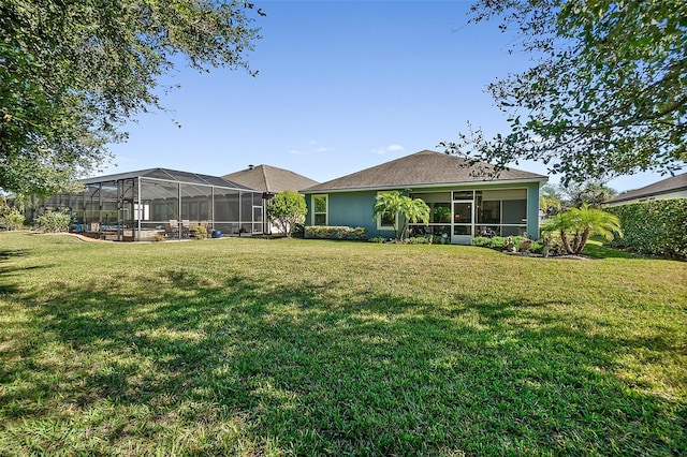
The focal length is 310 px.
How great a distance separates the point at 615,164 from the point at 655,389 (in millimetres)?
3451

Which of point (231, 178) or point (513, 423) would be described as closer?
point (513, 423)

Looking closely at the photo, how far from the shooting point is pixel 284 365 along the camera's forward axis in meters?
3.00

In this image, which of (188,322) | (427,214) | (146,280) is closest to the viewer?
(188,322)

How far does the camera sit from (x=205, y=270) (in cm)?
783

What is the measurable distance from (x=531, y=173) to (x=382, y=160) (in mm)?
9367

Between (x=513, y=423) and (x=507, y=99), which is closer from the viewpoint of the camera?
(x=513, y=423)

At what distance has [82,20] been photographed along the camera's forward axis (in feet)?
14.5

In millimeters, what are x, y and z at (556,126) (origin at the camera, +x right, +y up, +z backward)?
(2397, 1153, -3465)

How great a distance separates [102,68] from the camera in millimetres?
5473

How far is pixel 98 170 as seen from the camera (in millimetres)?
10875

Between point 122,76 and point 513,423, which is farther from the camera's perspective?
point 122,76

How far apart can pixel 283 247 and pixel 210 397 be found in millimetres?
11146

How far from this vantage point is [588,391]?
8.45ft

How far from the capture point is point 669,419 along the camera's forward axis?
87.3 inches

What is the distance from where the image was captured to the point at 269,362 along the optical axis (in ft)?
10.1

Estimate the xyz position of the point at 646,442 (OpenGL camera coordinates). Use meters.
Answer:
(1.97, -1.39, -2.00)

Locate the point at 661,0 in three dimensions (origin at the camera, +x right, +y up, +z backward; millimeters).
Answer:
(2610, 1870, -2525)

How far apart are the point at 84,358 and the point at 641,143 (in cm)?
743

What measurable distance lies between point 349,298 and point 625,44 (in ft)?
15.4

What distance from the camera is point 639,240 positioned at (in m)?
12.2

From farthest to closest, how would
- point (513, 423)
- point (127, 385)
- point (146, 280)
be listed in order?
point (146, 280)
point (127, 385)
point (513, 423)

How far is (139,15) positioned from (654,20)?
670cm
